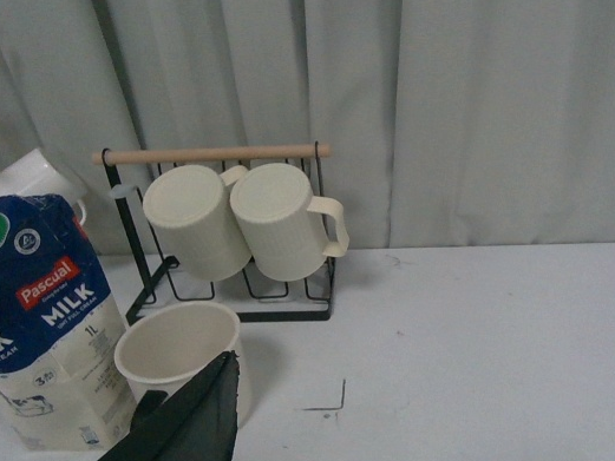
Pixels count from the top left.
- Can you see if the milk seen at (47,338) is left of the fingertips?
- yes
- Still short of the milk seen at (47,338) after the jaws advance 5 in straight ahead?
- yes
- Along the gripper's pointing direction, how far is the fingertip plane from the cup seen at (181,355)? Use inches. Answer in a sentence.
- The axial distance from the jaws to the cup seen at (181,355) is 9.4 in.
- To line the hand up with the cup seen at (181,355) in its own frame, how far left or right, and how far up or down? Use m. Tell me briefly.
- It's 0.180 m to the left and 0.223 m down.
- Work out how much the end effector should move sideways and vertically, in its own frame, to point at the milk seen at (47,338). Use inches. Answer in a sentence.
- It's 8.9 in to the left and 5.5 in down in the gripper's frame.
